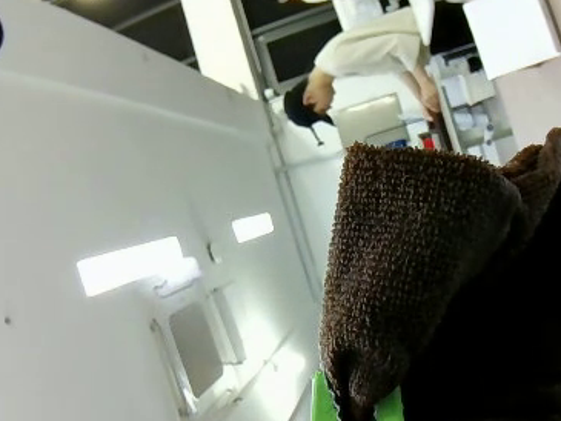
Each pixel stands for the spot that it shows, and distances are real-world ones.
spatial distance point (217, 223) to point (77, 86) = 1.68 metres
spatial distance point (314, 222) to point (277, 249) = 0.99 metres
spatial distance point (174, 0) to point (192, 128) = 3.23 metres
